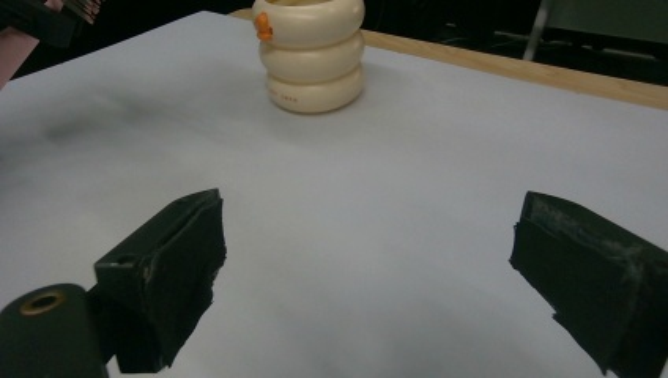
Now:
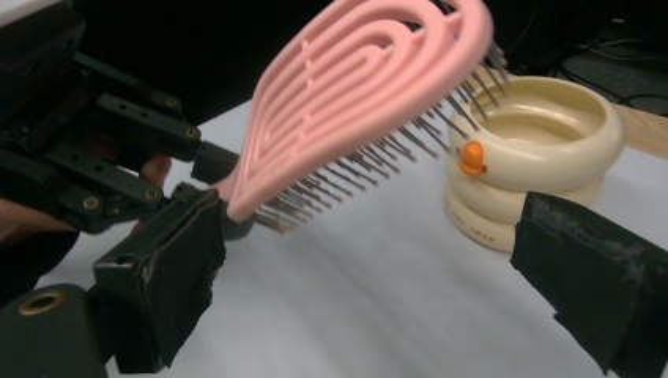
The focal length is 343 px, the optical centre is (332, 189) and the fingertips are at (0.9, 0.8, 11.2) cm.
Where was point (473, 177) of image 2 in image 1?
[269, 45]
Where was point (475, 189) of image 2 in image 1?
[275, 58]
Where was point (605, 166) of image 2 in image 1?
[356, 25]
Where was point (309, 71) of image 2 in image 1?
out of view
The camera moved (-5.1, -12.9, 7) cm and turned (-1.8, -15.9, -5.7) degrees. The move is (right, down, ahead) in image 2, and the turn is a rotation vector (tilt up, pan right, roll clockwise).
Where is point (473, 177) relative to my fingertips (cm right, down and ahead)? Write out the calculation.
Match in image 1: (269, 45)
Lens distortion: small
Without the rotation = (269, 45) rotated by (1.8, 15.9, 5.7) degrees = (380, 32)
Shift in y = 32 - 177 = -145 px
Pixels from centre = 32 - 189 = -157 px
Depth = (focal length * move down - pixels from centre * move ahead) / shift = (343 * (-12.9) - (-157) * 7) / (-145) = (-4424.7 - (-1099)) / (-145) = -3325.7 / (-145) = 22.9 cm
Right of the camera = (x - centre x) * depth / focal length = (473 - 332) * 22.9 / 343 = 9.4 cm
Down from the camera = (y - centre y) * depth / focal length = (177 - 189) * 22.9 / 343 = -0.8 cm
From the fingertips = (right, down, depth) - fingertips = (9.4, -0.8, 22.9) - (0.9, 0.8, 11.2) = (8.5, -1.6, 11.7) cm
Would the fingertips close on that exact spot? no
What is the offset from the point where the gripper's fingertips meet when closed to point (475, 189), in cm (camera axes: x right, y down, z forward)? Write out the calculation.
Match in image 1: (275, 58)
Lens distortion: small
Without the rotation = (275, 58) rotated by (1.8, 15.9, 5.7) degrees = (385, 45)
Shift in y = 45 - 189 = -144 px
Pixels from centre = 45 - 189 = -144 px
Depth = (focal length * move down - pixels from centre * move ahead) / shift = (343 * (-12.9) - (-144) * 7) / (-144) = (-4424.7 - (-1008)) / (-144) = -3416.7 / (-144) = 23.7 cm
Right of the camera = (x - centre x) * depth / focal length = (475 - 332) * 23.7 / 343 = 9.9 cm
Down from the camera = (y - centre y) * depth / focal length = (189 - 189) * 23.7 / 343 = 0.0 cm
From the fingertips = (right, down, depth) - fingertips = (9.9, 0.0, 23.7) - (0.9, 0.8, 11.2) = (9.0, -0.8, 12.5) cm
Would the fingertips close on that exact spot? no
